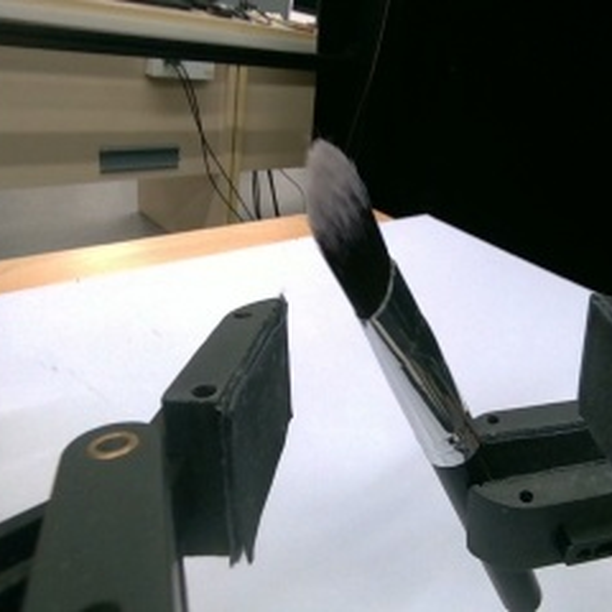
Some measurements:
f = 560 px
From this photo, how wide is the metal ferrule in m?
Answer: 0.010
